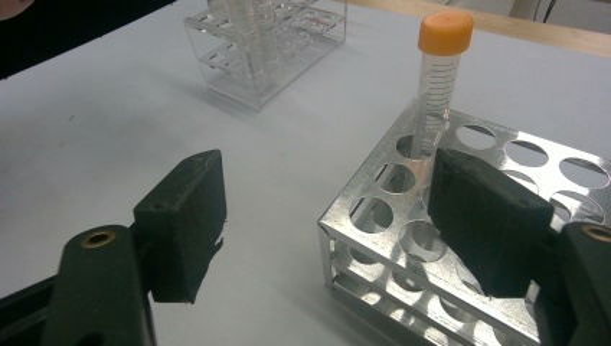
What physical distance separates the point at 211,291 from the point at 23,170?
0.727 feet

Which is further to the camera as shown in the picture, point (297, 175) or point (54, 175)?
point (54, 175)

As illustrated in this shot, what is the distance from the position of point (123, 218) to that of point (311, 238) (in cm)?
14.3

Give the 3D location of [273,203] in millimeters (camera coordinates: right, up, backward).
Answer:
(-24, -23, -232)

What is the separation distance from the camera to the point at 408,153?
6.44 inches

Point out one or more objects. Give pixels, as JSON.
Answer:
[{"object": "metal rack", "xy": [505, 166]}]

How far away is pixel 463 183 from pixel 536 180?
8.1 cm

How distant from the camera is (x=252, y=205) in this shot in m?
0.233

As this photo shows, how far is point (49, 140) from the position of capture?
0.300 m

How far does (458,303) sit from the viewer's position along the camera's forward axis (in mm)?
111

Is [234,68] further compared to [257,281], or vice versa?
[234,68]

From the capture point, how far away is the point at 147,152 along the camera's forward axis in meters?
0.279

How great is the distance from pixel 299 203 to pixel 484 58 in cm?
26.4

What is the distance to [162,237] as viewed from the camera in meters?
0.069

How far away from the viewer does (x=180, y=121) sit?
0.995 feet

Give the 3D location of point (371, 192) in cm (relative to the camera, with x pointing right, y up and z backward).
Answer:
(3.0, -0.9, -14.2)

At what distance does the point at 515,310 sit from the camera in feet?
0.345

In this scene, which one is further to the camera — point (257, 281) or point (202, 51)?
point (202, 51)
